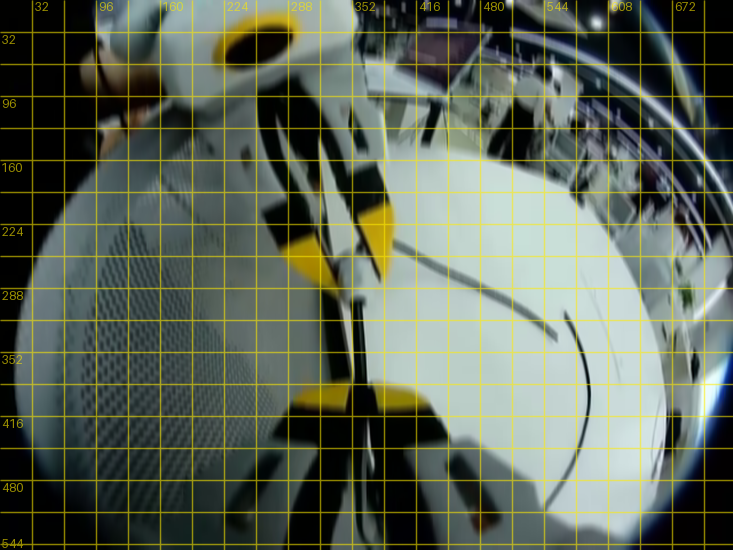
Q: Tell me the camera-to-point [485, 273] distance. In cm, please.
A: 34.6 cm
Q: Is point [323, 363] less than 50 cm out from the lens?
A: yes
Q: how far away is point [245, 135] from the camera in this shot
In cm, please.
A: 8.3 cm
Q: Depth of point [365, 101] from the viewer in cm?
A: 8.8 cm
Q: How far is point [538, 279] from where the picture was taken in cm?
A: 36.8 cm
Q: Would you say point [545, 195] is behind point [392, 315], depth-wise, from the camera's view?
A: yes
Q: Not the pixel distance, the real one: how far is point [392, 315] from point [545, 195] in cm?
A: 71.8 cm
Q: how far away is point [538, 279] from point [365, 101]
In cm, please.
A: 43.3 cm
